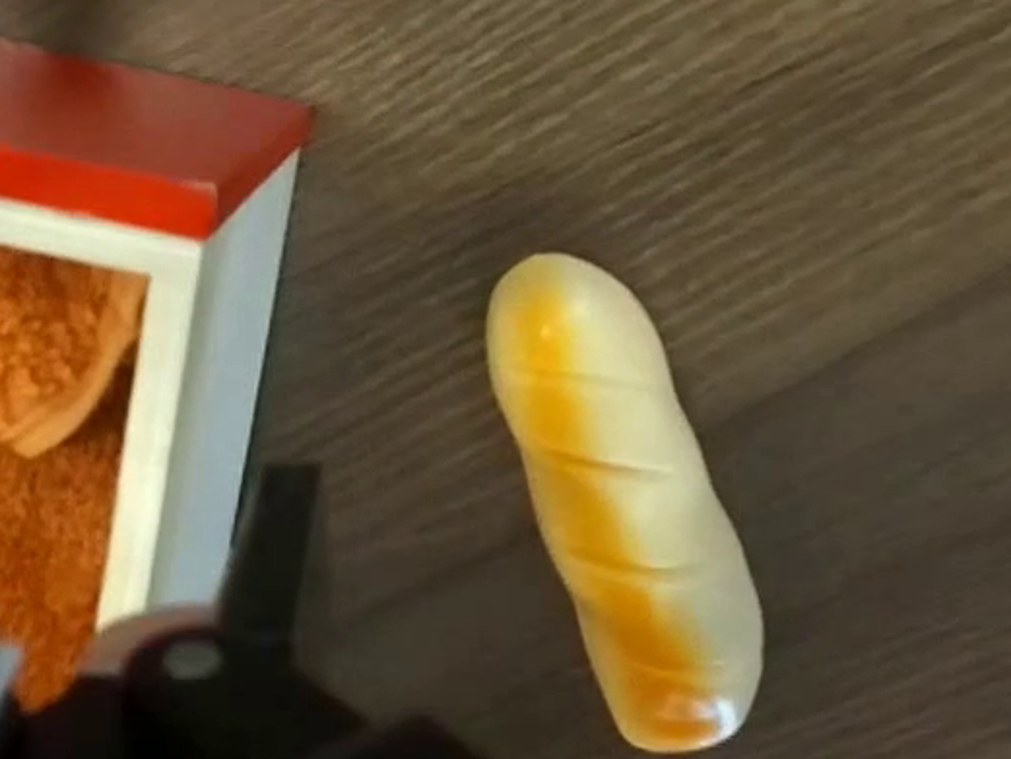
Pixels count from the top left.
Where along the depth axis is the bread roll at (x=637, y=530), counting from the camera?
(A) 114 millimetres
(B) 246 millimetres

(B) 246 millimetres

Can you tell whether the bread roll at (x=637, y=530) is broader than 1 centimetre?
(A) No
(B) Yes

(B) Yes

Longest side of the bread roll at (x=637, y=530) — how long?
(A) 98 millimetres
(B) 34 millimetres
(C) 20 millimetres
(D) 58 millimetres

(A) 98 millimetres

